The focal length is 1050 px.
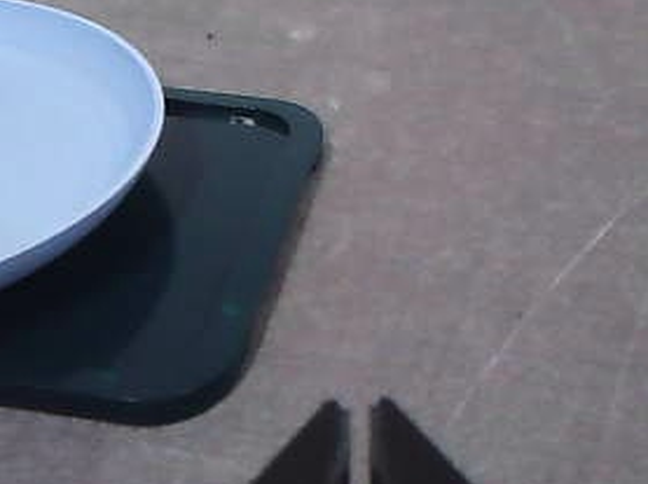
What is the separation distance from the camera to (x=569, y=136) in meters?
0.405

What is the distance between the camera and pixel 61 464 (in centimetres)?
27.0

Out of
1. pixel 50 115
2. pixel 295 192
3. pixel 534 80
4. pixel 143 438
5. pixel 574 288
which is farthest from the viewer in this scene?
pixel 534 80

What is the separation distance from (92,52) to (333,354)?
0.159 metres

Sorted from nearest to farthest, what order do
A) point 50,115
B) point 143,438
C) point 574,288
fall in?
1. point 143,438
2. point 574,288
3. point 50,115

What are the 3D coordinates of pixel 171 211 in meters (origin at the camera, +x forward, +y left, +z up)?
(0.352, 0.050, 0.010)

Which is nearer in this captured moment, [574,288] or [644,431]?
[644,431]

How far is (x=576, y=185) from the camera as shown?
1.238 feet

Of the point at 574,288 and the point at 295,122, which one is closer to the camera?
the point at 574,288

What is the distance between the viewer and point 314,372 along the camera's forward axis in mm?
298

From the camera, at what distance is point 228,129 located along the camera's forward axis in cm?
39.4

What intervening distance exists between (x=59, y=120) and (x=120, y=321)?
0.336 ft

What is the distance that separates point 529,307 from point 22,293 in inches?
5.98

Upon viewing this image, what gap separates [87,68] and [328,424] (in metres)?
0.297

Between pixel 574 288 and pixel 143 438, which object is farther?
pixel 574 288

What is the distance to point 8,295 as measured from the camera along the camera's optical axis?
0.314 meters

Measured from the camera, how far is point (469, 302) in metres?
0.325

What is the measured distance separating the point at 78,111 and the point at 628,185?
19.9cm

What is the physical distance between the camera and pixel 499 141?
1.317 feet

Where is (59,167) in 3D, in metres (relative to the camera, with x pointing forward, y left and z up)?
(0.356, 0.088, 0.025)

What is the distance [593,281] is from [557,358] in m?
0.040

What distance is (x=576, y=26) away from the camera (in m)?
0.487

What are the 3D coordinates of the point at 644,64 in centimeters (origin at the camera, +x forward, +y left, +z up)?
(45.8, -14.1, 7.8)
